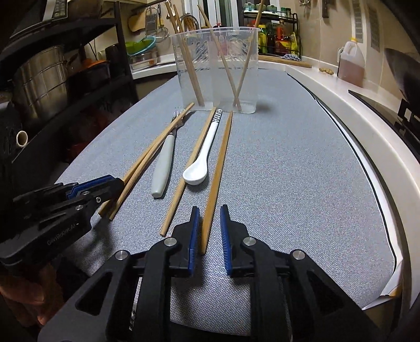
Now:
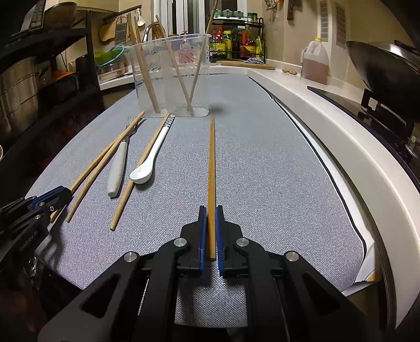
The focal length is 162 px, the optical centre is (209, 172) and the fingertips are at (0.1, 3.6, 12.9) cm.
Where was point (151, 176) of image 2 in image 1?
[205, 177]
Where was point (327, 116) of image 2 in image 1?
[370, 124]
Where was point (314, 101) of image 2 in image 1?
[357, 107]
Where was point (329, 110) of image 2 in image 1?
[370, 117]
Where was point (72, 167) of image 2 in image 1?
[109, 159]
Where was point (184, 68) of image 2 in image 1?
[230, 60]
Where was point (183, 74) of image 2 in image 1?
[230, 66]
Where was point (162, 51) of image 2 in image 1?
[209, 42]
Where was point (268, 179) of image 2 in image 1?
[322, 189]
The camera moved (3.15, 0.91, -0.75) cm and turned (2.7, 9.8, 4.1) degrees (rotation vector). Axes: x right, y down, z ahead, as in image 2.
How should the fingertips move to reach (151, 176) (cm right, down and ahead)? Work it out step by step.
In image 1: (205, 177)
Lens distortion: too large to triangulate
Depth ~ 16.7 cm
Right of the camera ~ -6.4 cm
Down from the camera ~ 0.4 cm
Offset = (right, down, depth) - fingertips = (-6.4, 0.4, 16.7) - (0.1, 3.6, 12.9) = (-6.5, -3.2, 3.8) cm
Between the fingers? no
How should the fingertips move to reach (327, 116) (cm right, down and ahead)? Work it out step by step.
In image 1: (370, 124)
Lens distortion: too large to triangulate
Depth ~ 16.9 cm
Right of the camera ~ 16.3 cm
Down from the camera ~ -7.6 cm
Offset = (right, down, depth) - fingertips = (16.3, -7.6, 16.9) - (0.1, 3.6, 12.9) = (16.2, -11.2, 4.0) cm
Between the fingers? no
